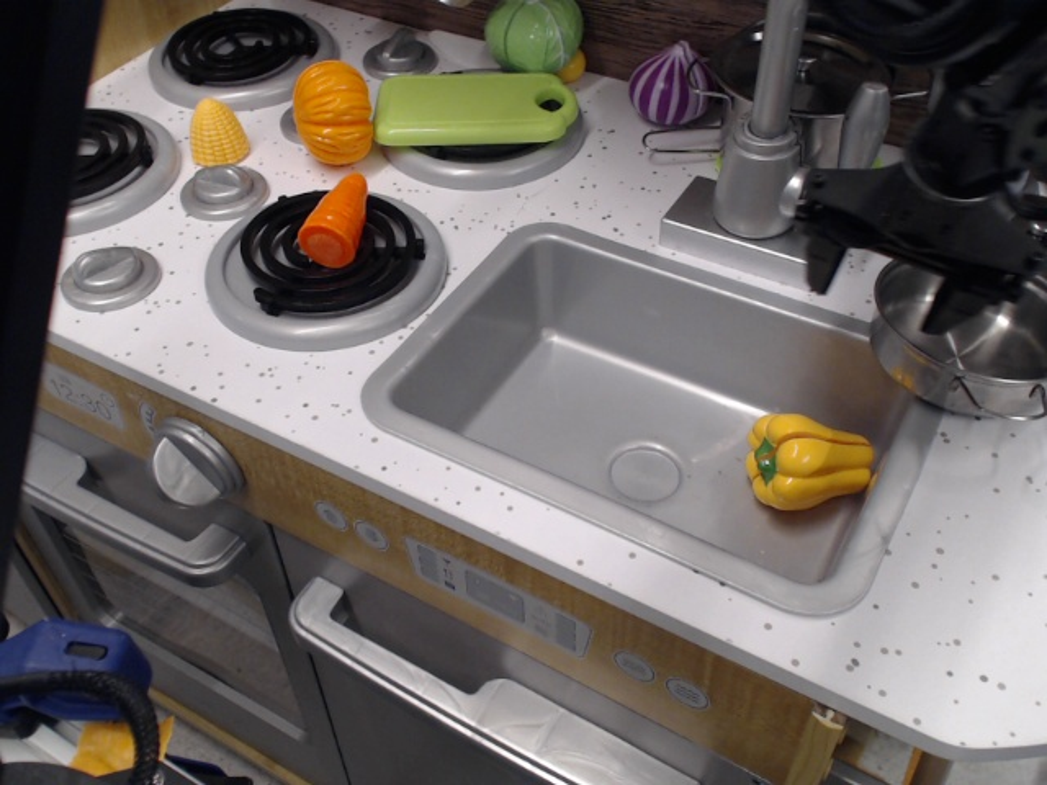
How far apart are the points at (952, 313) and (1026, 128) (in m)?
0.132
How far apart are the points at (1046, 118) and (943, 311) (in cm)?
13.4
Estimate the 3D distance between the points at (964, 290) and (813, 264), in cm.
6.6
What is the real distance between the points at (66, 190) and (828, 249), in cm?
36.7
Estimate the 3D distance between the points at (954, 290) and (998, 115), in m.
0.108
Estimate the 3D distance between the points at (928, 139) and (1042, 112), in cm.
5.8
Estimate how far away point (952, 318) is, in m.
0.447
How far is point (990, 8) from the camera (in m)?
0.250
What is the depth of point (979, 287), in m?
0.422
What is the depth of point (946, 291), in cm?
45.8
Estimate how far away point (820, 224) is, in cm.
43.7
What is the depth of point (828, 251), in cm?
44.5
